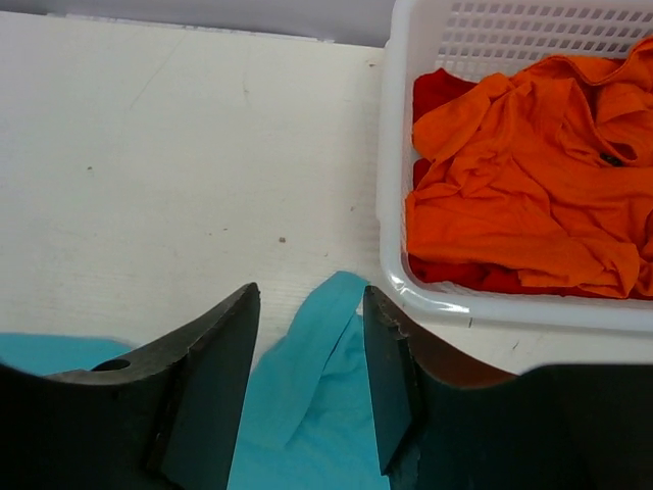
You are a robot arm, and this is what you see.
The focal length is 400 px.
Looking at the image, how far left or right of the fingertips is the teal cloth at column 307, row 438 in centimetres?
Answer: left by 1cm
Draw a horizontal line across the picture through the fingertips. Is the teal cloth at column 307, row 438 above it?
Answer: no
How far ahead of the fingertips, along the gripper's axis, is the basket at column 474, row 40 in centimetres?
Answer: 28cm
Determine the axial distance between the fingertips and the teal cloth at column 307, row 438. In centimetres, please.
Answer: 1cm
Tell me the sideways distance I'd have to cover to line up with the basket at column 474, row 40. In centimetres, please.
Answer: right by 14cm
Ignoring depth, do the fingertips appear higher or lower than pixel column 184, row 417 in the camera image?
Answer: higher
